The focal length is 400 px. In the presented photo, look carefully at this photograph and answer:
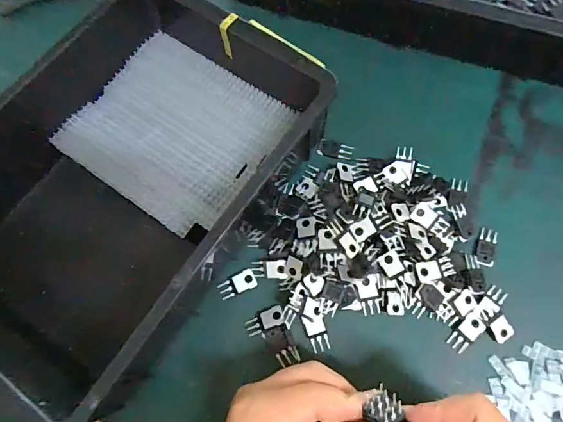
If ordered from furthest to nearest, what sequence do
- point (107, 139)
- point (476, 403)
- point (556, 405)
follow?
point (107, 139)
point (556, 405)
point (476, 403)

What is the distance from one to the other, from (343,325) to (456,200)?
14.2 cm

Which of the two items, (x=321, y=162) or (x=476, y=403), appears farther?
(x=321, y=162)

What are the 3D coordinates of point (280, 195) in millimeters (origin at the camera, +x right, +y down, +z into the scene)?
(-1, -14, 350)

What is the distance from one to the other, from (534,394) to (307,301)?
0.18 meters

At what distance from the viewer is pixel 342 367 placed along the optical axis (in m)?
0.31

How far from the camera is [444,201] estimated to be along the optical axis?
33.3 cm

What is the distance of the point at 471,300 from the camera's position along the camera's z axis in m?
0.31

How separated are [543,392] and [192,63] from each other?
392mm

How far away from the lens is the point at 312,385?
0.25 metres

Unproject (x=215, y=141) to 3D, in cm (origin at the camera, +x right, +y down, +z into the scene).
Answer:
(-5.8, -6.1, 35.2)

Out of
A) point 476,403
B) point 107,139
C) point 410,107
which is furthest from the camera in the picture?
point 410,107

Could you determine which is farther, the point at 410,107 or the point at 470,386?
the point at 410,107

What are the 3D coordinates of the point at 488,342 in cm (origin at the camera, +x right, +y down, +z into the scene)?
(15.9, 10.1, 30.2)

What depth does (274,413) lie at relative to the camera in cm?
23.3

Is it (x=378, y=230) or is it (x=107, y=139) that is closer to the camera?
(x=378, y=230)

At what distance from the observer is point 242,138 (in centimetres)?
35.0

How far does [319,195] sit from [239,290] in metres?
0.10

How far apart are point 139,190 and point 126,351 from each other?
0.436 ft

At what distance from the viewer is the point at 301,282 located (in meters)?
0.31

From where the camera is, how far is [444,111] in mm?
384

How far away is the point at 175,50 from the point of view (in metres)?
0.37

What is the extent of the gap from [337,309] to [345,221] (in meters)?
0.07
